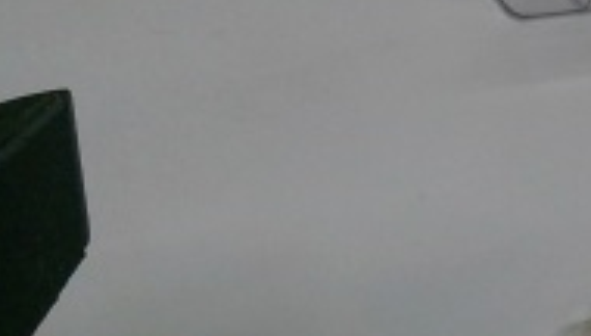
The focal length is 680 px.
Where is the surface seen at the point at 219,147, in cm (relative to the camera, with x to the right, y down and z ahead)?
(-2.5, -0.7, 23.3)

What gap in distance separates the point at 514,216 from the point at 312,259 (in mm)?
74

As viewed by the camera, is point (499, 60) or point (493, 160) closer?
point (493, 160)

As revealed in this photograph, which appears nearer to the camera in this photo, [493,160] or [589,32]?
[493,160]

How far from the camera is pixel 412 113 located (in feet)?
0.837

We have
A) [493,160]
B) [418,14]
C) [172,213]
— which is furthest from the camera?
[418,14]

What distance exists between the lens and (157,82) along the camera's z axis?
0.248 meters

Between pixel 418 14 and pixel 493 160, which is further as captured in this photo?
pixel 418 14

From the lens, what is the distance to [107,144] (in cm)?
22.8

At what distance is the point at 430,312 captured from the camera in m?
0.203

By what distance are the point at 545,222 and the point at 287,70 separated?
11.1cm

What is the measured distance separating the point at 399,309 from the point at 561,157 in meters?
0.097

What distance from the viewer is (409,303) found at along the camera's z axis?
8.04 inches

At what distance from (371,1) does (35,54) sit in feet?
0.460

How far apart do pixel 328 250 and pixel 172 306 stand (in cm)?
4.9

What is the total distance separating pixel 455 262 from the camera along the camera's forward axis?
8.47 inches

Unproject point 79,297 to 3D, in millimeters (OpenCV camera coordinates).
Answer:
(-58, 35, 194)

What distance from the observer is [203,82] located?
25.1cm

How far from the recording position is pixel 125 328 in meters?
0.190

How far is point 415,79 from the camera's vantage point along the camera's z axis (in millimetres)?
268

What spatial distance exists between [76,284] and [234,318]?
4.5 cm

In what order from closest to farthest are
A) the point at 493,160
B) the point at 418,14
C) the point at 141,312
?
the point at 141,312 → the point at 493,160 → the point at 418,14

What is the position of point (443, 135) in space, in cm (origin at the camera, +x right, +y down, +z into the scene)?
(5.6, -1.2, 25.0)
